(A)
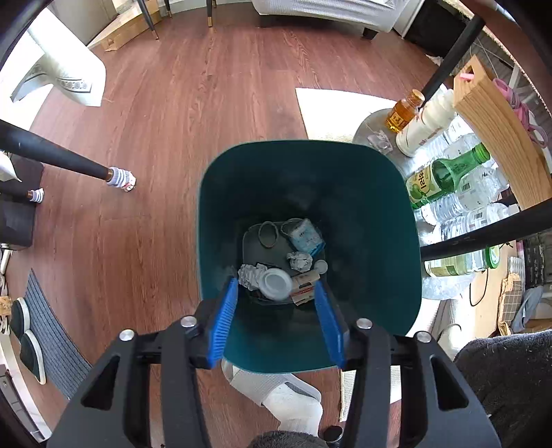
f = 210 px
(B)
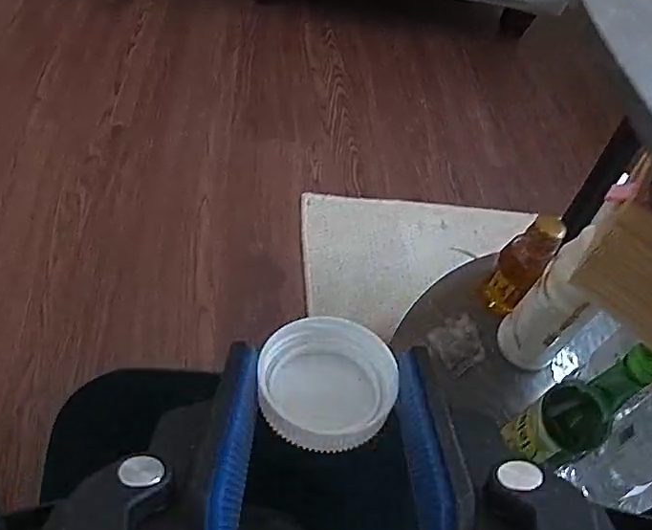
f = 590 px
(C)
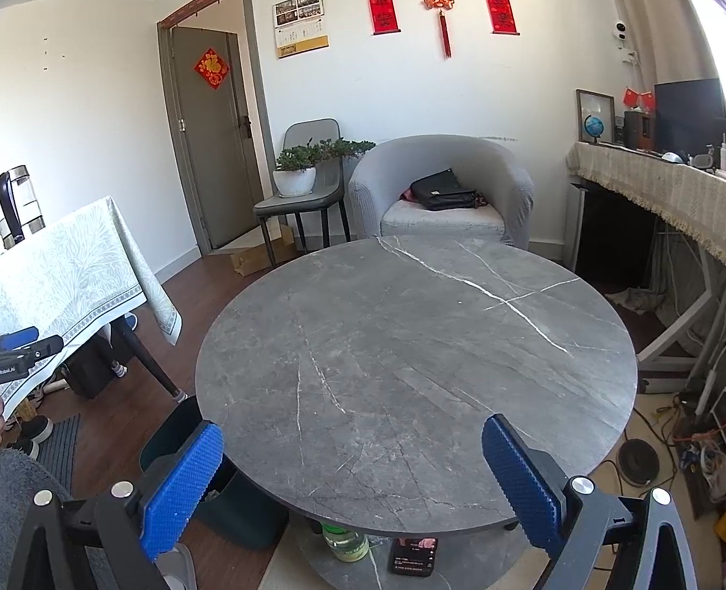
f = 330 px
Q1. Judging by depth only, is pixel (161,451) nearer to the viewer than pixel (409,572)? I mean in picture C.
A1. no

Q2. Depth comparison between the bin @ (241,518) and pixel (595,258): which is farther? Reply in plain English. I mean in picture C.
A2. That would be pixel (595,258).

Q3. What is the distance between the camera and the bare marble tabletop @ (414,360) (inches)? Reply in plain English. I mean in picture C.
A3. The depth is 10.7 in.

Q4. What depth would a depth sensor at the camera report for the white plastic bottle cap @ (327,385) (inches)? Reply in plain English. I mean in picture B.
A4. Depth: 5.1 in.

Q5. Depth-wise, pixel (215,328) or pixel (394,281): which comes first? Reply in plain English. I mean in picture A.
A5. The closer one is pixel (215,328).

